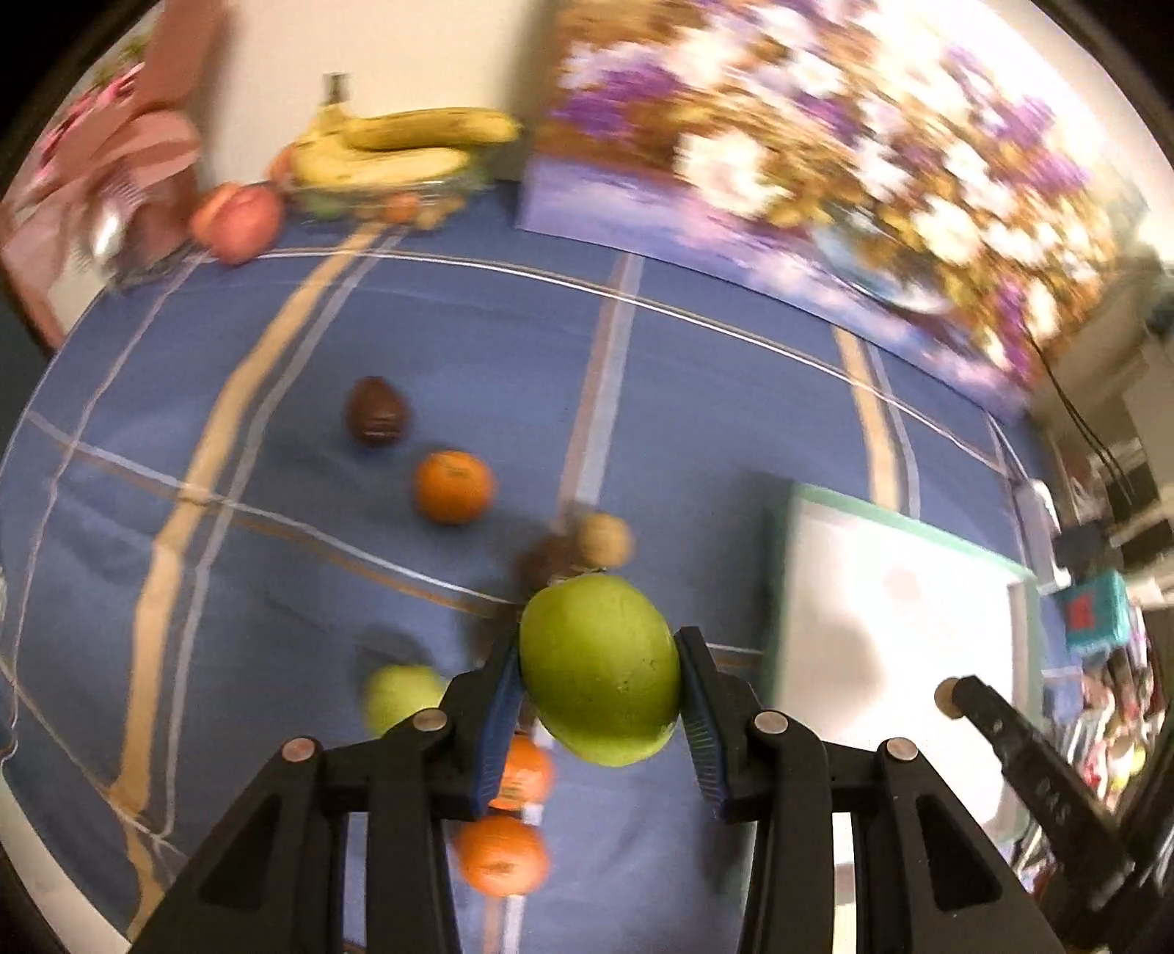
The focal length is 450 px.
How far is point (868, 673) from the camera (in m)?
0.220
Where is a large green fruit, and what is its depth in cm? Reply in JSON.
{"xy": [599, 672], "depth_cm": 8.9}
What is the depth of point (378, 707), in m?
0.150
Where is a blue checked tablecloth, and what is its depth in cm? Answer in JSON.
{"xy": [661, 353], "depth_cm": 28.1}
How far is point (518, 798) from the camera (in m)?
0.151
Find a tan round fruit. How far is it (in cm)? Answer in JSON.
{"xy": [604, 540], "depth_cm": 20.7}
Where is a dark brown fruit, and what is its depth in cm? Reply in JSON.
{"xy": [376, 412], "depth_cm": 20.7}
